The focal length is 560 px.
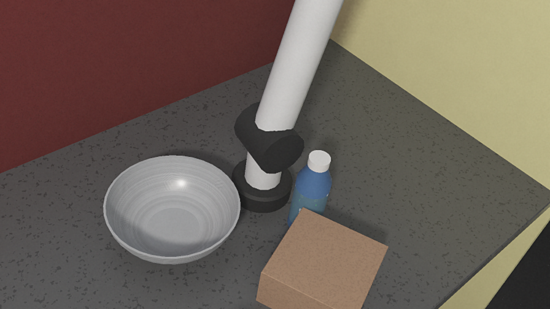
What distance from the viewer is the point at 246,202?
84.4 centimetres

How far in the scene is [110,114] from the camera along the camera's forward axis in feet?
3.64

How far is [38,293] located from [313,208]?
1.239 ft

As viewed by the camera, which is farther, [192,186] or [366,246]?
[192,186]

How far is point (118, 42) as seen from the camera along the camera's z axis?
1.02 meters

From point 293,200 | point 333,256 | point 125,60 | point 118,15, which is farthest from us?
point 125,60

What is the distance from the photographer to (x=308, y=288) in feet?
2.28

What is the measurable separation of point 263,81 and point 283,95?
1.210 ft

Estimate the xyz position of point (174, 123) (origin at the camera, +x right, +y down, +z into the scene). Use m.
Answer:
(-0.175, -0.054, 0.978)

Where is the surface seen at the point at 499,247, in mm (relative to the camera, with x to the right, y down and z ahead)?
(346, 144, 869)

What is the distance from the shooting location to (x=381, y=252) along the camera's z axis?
2.454 ft

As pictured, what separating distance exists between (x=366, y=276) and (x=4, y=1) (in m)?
0.65

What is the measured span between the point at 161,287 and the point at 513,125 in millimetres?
651

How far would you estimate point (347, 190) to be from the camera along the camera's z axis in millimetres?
915

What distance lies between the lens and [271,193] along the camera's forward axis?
2.766 feet

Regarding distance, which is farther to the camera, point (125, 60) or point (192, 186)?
point (125, 60)

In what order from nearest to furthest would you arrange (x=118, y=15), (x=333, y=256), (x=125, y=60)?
(x=333, y=256) < (x=118, y=15) < (x=125, y=60)

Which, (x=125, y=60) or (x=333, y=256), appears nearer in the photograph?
(x=333, y=256)

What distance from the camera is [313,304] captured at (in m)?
0.69

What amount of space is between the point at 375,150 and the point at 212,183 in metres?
0.31

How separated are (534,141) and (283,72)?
0.50 m

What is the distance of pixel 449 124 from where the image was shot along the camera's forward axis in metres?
1.07

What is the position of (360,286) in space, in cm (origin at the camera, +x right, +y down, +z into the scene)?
(10.7, 16.6, 70.6)
